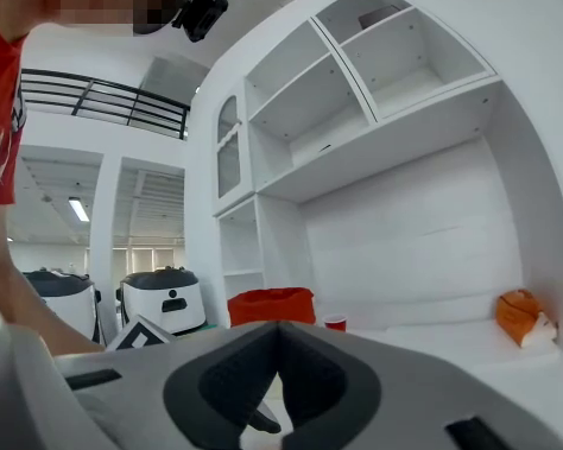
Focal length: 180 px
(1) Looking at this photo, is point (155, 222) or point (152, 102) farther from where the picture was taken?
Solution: Point (155, 222)
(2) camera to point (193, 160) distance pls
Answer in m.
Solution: Approximately 1.74 m
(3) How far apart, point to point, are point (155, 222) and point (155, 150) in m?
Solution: Approximately 2.44 m
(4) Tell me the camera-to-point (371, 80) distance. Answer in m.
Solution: Approximately 0.47 m
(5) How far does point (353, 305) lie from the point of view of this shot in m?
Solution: Approximately 0.54 m
